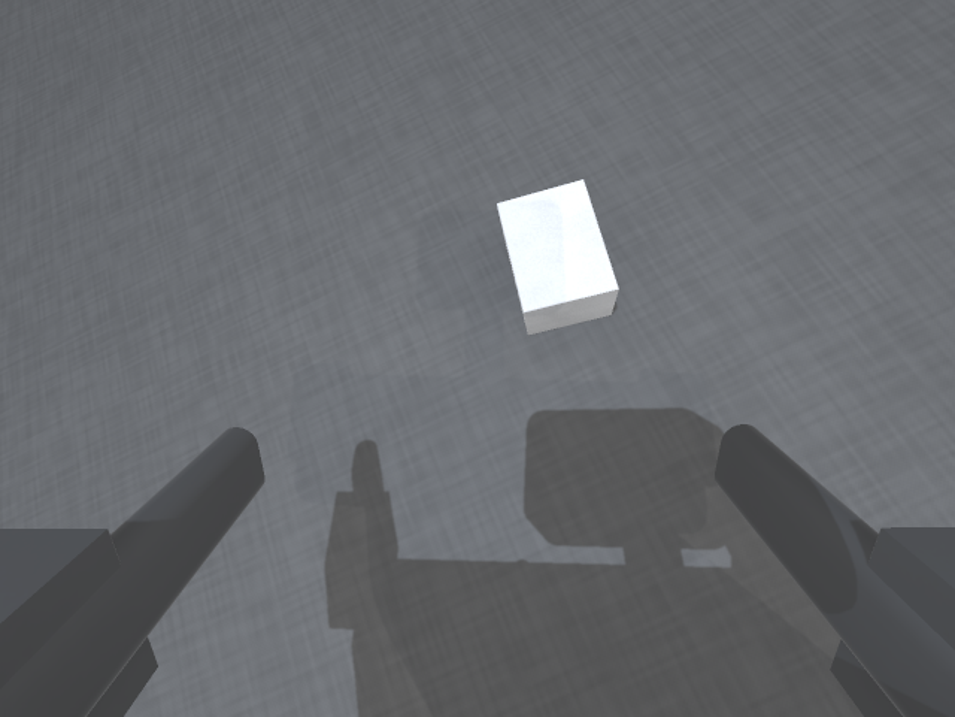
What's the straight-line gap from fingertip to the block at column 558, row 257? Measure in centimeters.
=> 8.0
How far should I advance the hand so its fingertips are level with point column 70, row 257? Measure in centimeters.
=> 13.8
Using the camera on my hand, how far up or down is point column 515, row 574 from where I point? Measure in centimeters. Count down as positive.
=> +6.3
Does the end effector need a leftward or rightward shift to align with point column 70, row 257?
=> left
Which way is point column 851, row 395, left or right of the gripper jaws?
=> right
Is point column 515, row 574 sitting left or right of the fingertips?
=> right
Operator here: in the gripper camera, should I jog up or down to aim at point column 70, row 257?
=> up
